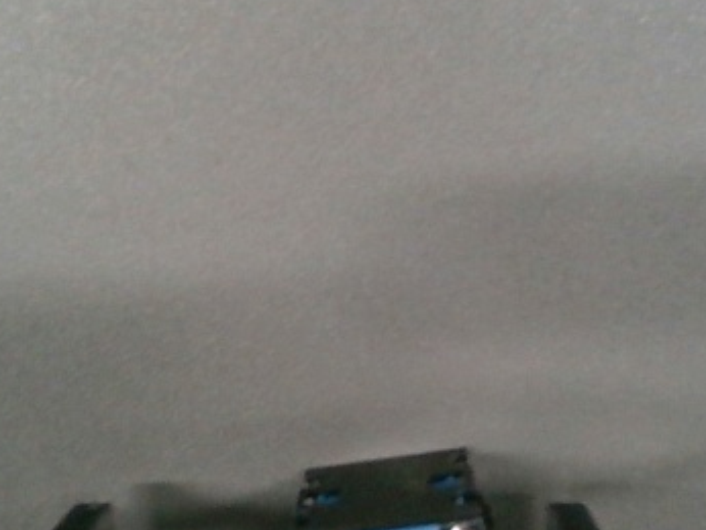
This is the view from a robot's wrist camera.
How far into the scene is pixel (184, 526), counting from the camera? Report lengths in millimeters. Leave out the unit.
163
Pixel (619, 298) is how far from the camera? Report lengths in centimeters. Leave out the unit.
15.0
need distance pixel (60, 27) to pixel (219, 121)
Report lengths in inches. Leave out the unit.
1.3
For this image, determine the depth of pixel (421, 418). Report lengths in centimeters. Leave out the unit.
15.7
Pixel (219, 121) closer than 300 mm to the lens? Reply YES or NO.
YES
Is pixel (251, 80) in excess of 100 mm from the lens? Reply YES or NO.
YES
